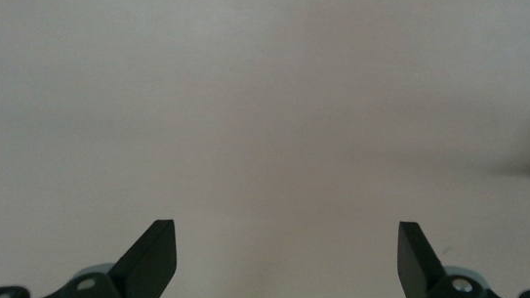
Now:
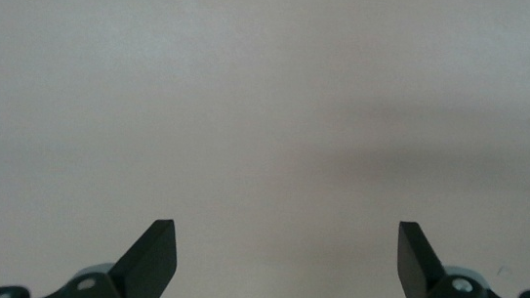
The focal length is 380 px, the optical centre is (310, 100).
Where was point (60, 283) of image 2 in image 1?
[28, 210]
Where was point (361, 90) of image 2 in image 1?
[312, 53]
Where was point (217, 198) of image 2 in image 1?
[168, 147]
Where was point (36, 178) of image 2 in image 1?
[10, 113]
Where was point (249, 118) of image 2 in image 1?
[201, 73]
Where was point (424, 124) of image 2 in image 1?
[375, 93]
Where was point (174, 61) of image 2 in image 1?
[134, 12]
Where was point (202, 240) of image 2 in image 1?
[153, 186]
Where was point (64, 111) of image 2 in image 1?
[35, 54]
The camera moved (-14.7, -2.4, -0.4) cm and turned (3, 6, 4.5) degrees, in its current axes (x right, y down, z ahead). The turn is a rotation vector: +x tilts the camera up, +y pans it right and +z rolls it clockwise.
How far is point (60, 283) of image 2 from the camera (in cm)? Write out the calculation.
In image 1: (28, 210)
Lens distortion: small
Corrected for the turn = (28, 210) rotated by (-3, -6, -4.5) degrees = (-34, 269)
Disparity in x = -34 − 60 = -94 px
Pixels from centre = -34 − 310 = -344 px
Depth = (focal length × move right − pixels from centre × move ahead) / disparity = (380 × (-14.7) − (-344) × (-0.4)) / (-94) = (-5586 − 137.6) / (-94) = -5723.6 / (-94) = 60.9 cm
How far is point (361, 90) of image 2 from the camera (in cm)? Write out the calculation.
In image 1: (312, 53)
Lens distortion: small
Corrected for the turn = (312, 53) rotated by (-3, -6, -4.5) degrees = (269, 74)
Disparity in x = 269 − 361 = -92 px
Pixels from centre = 269 − 310 = -41 px
Depth = (focal length × move right − pixels from centre × move ahead) / disparity = (380 × (-14.7) − (-41) × (-0.4)) / (-92) = (-5586 − 16.4) / (-92) = -5602.4 / (-92) = 60.9 cm
